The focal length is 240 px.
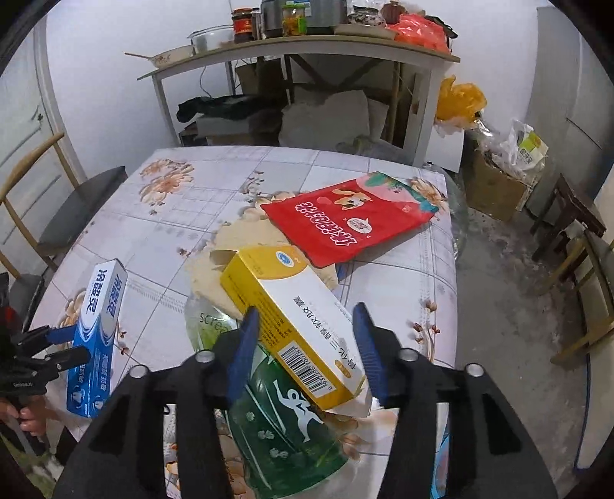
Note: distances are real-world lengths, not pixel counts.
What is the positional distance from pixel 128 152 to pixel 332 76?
4.664 ft

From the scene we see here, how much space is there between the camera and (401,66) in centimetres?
96.3

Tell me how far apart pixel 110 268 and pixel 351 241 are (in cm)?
29.7

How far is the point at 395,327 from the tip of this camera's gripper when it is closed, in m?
0.12

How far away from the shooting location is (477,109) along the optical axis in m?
0.98

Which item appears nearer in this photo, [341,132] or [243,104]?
[243,104]

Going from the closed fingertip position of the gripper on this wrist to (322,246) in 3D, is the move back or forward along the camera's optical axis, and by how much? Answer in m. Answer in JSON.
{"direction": "forward", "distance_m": 0.100}

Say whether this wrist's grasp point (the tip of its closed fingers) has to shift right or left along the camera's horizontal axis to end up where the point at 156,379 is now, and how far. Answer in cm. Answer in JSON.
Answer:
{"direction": "left", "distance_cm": 5.3}

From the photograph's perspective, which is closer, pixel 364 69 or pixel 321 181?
pixel 321 181

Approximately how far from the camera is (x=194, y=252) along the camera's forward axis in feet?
0.93

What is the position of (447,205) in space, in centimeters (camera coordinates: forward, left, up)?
(35.1, -24.9, 8.4)

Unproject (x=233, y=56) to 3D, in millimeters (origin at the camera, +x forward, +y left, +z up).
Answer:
(531, 226, 629)

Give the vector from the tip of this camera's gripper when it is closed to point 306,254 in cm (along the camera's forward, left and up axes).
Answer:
(9.2, -0.1, 3.6)

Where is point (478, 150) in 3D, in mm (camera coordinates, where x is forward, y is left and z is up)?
(954, -968, 574)

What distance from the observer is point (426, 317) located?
21.3 cm

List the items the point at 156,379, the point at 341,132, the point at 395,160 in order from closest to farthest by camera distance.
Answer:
the point at 156,379
the point at 395,160
the point at 341,132

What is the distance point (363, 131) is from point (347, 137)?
96 millimetres

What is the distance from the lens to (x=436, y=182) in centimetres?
38.0

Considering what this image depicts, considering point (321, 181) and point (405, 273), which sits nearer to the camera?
point (405, 273)

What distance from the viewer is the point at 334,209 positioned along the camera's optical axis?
0.28m

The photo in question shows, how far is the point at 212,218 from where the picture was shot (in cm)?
32.4

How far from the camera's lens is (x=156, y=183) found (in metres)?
0.41

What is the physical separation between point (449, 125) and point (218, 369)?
1.55 metres

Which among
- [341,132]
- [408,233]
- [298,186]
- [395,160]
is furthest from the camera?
[341,132]

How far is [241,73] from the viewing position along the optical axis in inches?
46.78

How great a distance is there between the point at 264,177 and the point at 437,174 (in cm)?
33.5

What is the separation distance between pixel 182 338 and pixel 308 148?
1.07m
